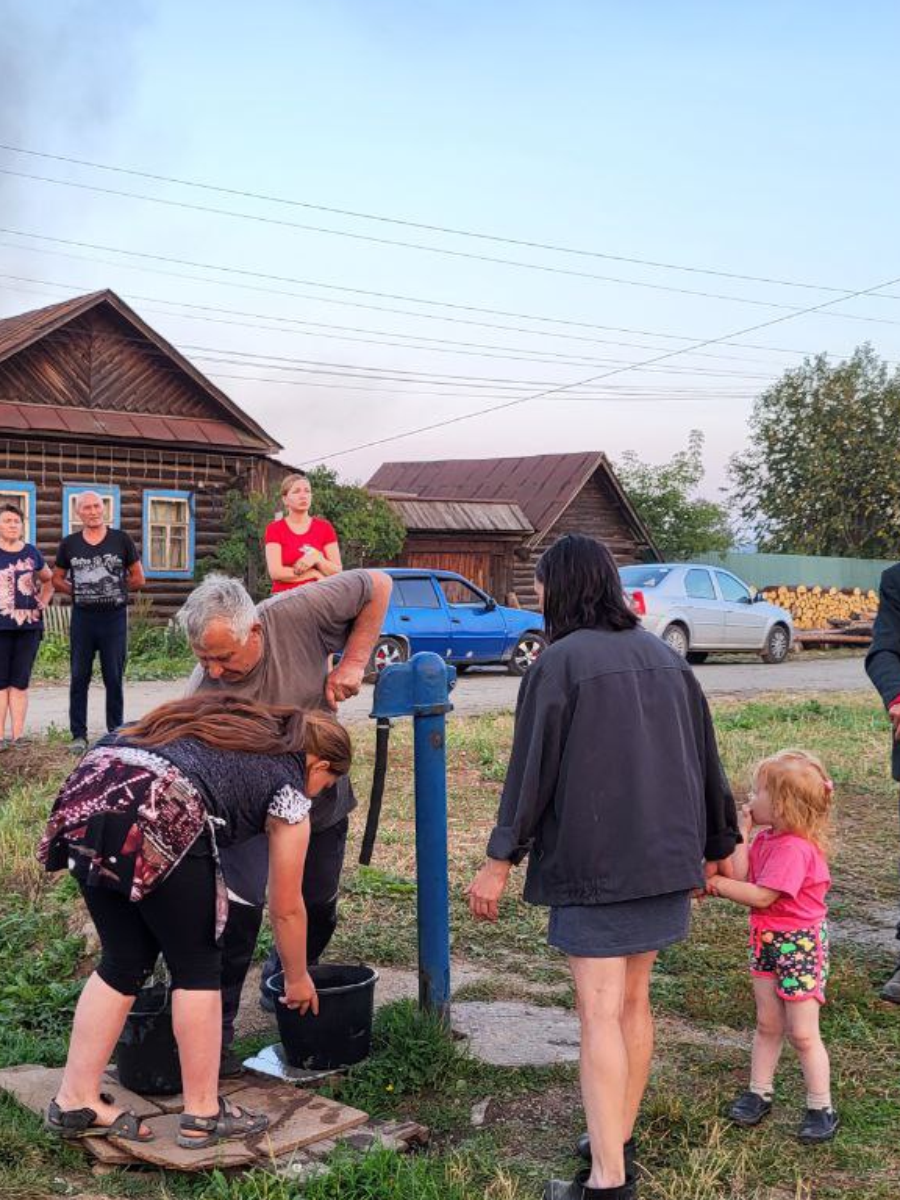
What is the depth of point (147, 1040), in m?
4.367
